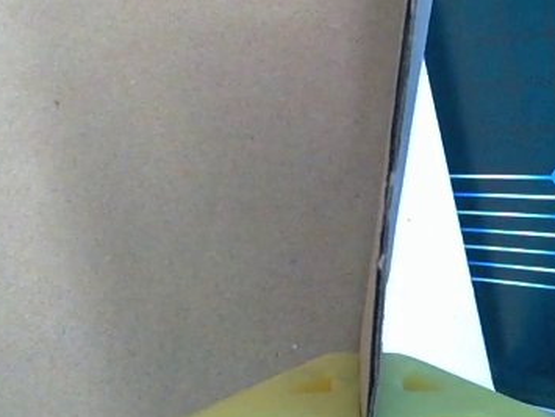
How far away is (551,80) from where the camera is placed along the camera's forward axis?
0.424 metres

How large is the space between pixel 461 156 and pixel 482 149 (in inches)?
0.81

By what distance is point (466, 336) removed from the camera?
1.758ft

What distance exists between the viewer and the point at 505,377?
60.7 centimetres

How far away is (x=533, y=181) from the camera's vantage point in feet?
1.562

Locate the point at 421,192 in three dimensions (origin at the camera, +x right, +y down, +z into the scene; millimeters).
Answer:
(109, -12, 457)

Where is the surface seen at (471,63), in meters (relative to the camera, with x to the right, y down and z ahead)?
(0.150, -0.113, 0.454)

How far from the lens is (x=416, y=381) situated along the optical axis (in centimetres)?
8.1

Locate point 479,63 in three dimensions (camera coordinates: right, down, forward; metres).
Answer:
(0.155, -0.112, 0.450)

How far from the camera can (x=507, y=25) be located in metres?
0.422

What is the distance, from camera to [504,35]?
1.402 ft

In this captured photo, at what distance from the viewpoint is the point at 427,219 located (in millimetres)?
466

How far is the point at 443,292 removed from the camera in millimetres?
494
